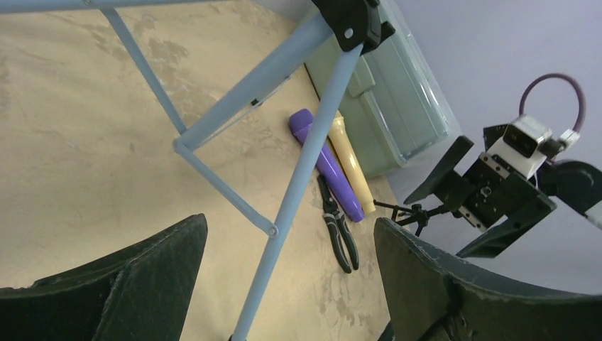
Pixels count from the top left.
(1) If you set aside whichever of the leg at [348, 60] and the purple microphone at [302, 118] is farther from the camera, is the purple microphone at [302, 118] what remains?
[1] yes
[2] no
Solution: [2] no
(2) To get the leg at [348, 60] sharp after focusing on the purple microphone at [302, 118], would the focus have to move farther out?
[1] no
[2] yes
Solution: [1] no
